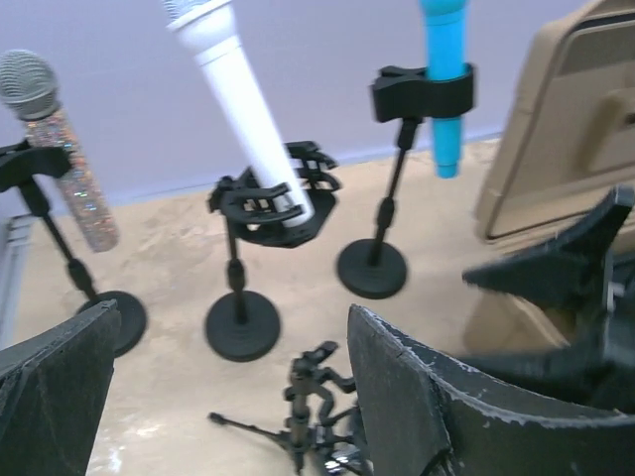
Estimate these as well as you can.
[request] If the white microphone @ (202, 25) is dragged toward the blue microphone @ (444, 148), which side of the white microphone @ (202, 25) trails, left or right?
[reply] left
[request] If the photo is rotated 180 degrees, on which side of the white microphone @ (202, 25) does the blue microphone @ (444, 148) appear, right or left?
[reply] left
